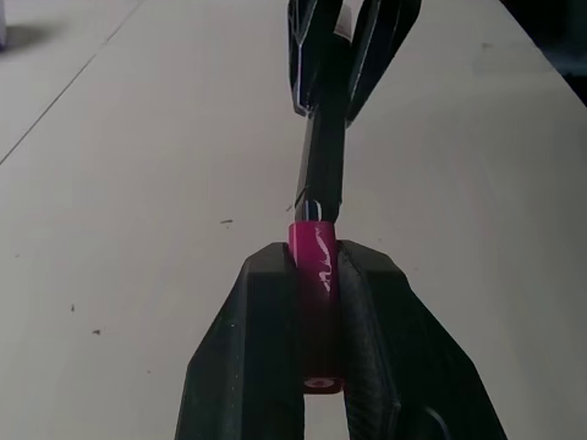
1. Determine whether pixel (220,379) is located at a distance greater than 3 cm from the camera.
yes
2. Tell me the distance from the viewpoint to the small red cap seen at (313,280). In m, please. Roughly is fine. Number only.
0.09
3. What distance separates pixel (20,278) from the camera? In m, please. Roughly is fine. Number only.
0.21
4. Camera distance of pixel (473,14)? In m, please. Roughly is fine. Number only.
0.45
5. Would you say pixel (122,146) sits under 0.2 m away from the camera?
no
